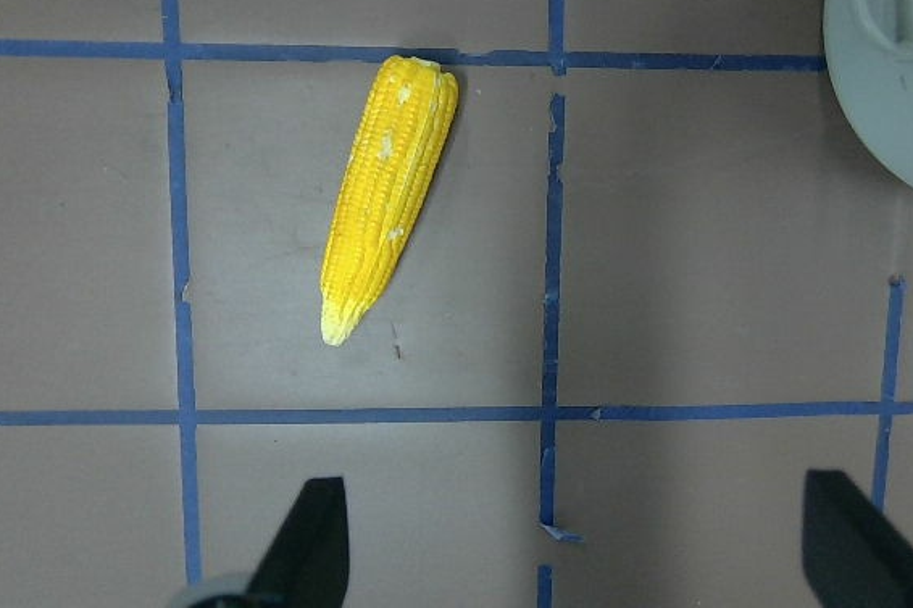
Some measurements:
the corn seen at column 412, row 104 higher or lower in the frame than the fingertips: higher
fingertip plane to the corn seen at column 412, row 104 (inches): 11.4
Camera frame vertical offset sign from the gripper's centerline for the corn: up
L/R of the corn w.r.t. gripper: left
